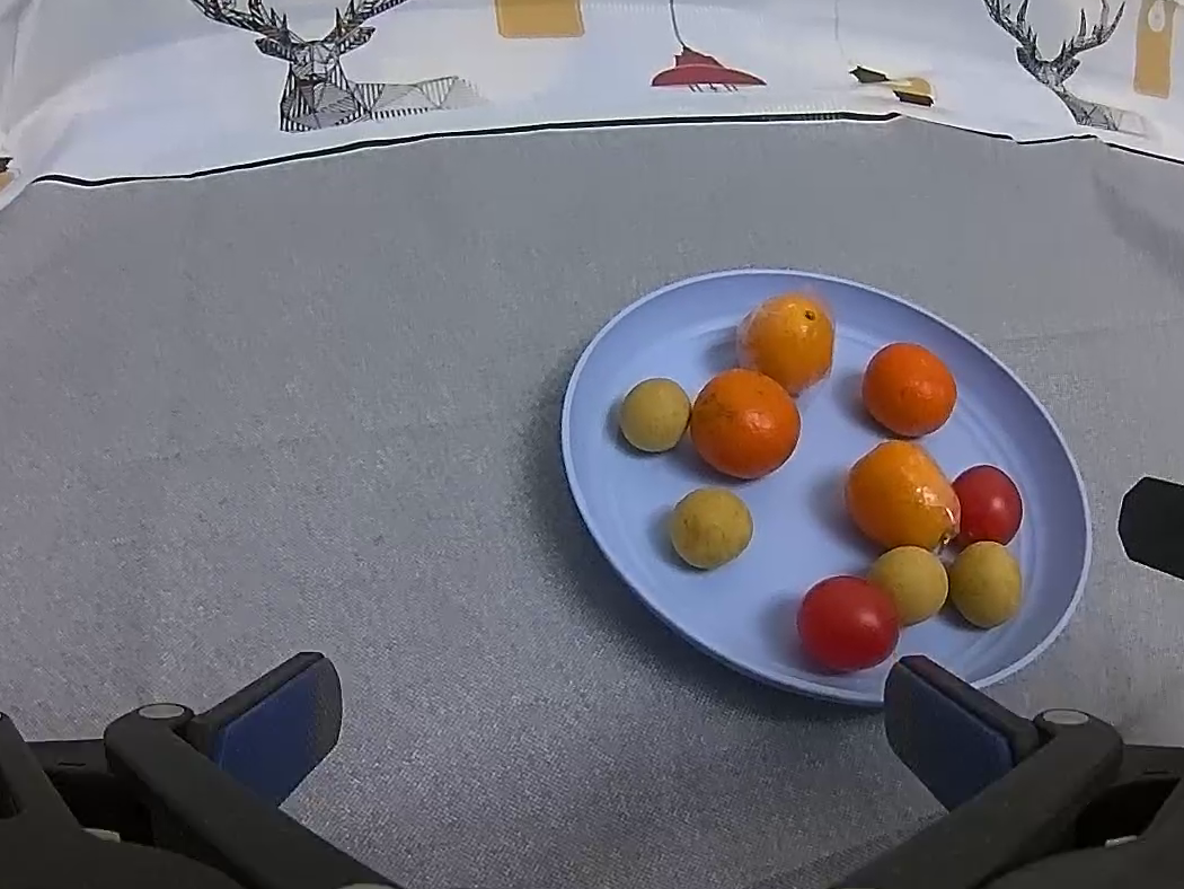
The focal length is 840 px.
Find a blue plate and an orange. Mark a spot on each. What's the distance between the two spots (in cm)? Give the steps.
Blue plate: at (738, 614), depth ≈ 26.5 cm
Orange: at (743, 421), depth ≈ 28.4 cm
Gap across the image ≈ 6.3 cm
Depth gap = 28.4 - 26.5 = 1.9 cm
Total distance = √(gap across the image² + depth gap²) = √(6.3² + 1.9²) = 6.6 cm
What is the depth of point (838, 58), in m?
0.566
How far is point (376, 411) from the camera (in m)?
0.313
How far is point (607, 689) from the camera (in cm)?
24.7
